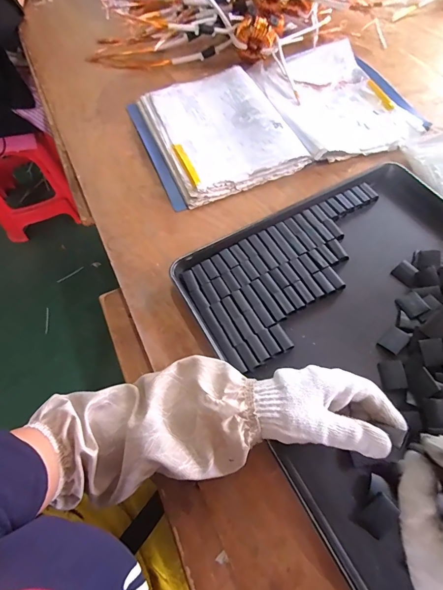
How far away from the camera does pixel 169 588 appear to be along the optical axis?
385 millimetres

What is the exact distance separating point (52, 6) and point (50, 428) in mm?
1131

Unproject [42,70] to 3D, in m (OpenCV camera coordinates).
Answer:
(-0.404, -0.505, 0.764)

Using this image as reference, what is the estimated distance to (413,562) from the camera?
0.244m

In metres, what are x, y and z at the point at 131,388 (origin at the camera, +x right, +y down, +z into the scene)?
(-0.095, 0.100, 0.361)

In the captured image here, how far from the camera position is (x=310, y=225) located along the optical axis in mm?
486

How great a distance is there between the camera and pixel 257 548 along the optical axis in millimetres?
315

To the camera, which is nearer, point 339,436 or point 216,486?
point 339,436

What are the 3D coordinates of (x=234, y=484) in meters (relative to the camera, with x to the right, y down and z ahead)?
(0.013, 0.193, 0.347)

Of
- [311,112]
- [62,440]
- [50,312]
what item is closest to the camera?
[62,440]

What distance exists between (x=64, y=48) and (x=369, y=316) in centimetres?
89.6

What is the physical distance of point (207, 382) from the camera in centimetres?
32.3

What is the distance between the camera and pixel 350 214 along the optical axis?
0.511 m

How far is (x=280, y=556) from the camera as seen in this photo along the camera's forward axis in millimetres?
311

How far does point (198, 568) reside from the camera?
1.062 ft

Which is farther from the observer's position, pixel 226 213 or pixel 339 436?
pixel 226 213

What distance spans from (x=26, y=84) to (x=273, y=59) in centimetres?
81.1

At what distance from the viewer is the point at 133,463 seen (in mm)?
304

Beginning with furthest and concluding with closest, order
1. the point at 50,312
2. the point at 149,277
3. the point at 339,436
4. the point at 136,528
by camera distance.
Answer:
the point at 50,312 > the point at 149,277 > the point at 136,528 > the point at 339,436

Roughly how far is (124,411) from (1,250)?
151.4 centimetres

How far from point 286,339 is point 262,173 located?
0.286 metres

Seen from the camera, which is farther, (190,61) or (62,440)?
(190,61)

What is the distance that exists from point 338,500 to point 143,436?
203 millimetres
